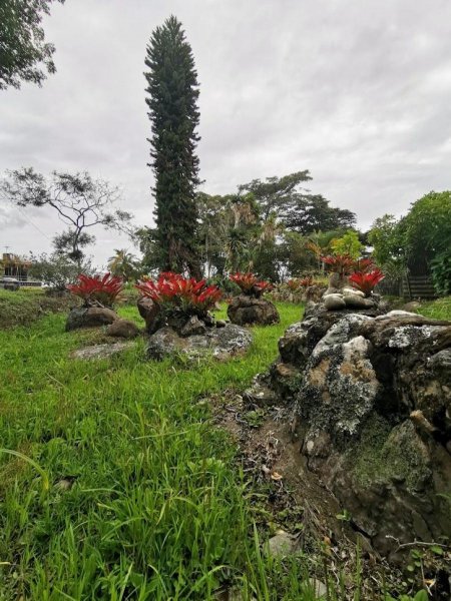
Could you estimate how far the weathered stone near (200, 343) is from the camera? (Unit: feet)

Its depth is about 12.3 ft.

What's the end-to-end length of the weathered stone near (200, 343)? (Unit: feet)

3.4 ft.

